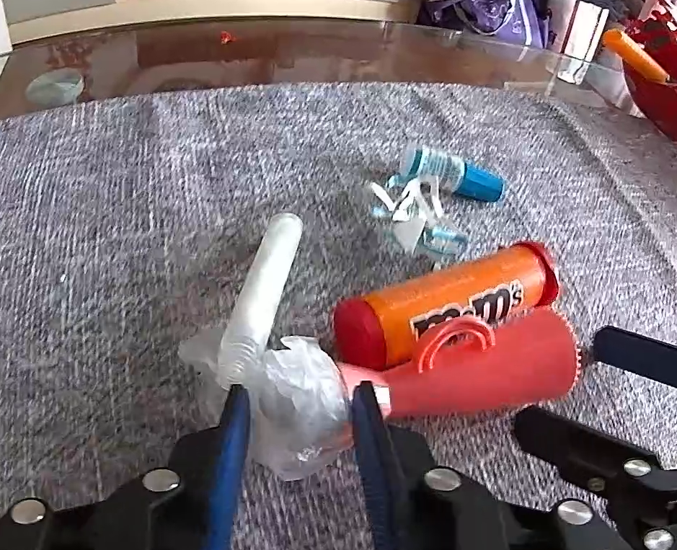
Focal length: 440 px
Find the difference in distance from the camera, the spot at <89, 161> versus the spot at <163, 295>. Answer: 3.6 cm
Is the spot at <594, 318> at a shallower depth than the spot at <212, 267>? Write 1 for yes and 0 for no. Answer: 0
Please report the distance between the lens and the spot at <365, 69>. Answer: 31.2 cm
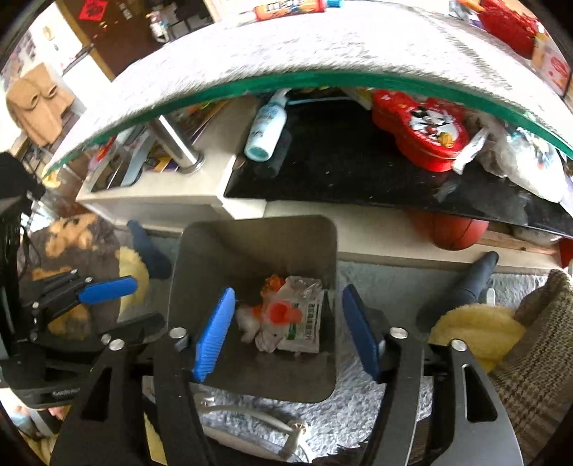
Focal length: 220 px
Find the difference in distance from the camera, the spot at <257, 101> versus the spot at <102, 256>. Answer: 8.7 cm
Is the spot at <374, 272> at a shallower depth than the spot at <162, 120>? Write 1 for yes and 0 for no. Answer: 0
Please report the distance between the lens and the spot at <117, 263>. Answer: 31.8 cm
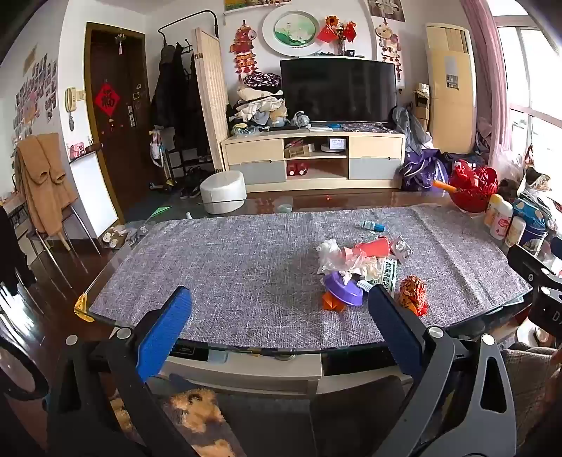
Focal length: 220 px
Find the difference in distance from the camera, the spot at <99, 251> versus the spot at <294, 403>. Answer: 77.2 cm
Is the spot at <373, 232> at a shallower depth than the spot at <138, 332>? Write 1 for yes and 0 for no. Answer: 0
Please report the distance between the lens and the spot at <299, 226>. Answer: 55.0 cm
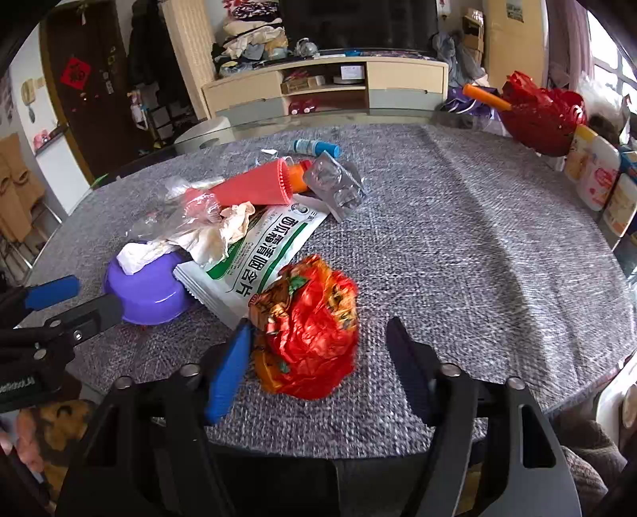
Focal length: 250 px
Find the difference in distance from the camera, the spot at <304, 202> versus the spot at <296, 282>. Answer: 9.1 cm
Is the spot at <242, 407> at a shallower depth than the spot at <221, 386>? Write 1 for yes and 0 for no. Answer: 0
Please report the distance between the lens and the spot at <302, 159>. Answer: 28.0 cm
